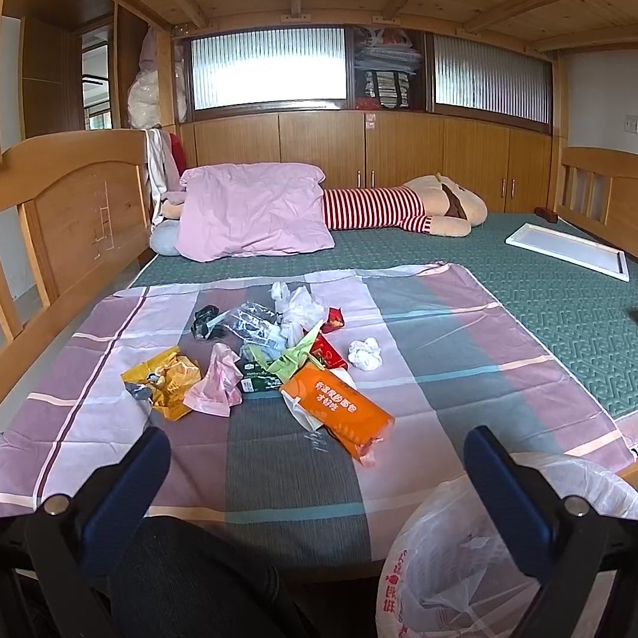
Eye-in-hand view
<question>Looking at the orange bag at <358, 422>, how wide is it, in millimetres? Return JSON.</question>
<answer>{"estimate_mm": 56}</answer>
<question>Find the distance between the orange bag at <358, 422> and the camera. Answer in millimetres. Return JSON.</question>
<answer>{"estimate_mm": 399}</answer>
